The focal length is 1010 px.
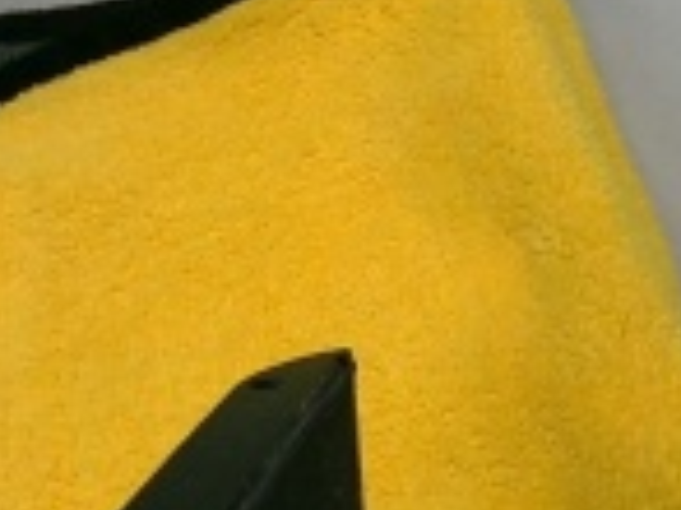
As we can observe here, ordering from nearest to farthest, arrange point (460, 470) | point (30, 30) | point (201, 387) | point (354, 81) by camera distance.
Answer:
point (460, 470), point (201, 387), point (354, 81), point (30, 30)

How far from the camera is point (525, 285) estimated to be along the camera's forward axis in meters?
0.161

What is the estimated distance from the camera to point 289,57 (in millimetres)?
207

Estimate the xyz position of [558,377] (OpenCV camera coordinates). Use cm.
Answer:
(3.3, 1.9, 15.0)

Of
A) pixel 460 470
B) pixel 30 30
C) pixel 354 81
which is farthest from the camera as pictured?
pixel 30 30

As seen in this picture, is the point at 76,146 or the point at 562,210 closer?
the point at 562,210

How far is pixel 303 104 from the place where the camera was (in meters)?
0.199

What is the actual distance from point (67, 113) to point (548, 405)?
11.3 cm

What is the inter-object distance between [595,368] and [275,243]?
0.063 metres

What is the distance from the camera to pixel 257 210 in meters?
0.188

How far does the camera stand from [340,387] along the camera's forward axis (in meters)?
0.095

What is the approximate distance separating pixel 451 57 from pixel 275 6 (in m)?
0.042

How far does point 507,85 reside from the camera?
0.179 metres

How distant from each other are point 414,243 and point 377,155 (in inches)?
0.84

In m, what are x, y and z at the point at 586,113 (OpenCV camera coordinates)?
(0.044, -0.026, 0.181)

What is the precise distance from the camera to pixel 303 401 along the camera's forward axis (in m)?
0.090

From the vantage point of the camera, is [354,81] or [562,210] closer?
[562,210]

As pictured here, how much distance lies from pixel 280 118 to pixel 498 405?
0.075m

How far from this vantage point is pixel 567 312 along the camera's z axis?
15.5cm

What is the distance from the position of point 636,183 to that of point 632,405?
53 mm

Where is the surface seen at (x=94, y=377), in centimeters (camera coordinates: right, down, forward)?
(-3.8, 2.0, 17.5)

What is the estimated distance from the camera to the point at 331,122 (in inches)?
7.67
